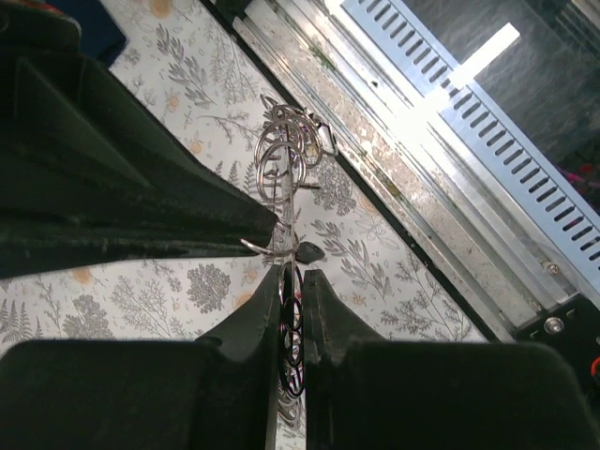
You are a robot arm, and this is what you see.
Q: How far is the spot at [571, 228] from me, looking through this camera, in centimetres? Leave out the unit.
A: 30.9
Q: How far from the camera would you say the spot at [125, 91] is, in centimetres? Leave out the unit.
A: 11.3
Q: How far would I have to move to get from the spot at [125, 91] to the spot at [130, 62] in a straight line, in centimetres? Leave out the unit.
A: 36.7
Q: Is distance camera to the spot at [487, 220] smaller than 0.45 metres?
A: Yep
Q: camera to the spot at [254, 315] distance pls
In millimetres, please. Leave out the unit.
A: 92
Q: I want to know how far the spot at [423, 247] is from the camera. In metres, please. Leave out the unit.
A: 0.349
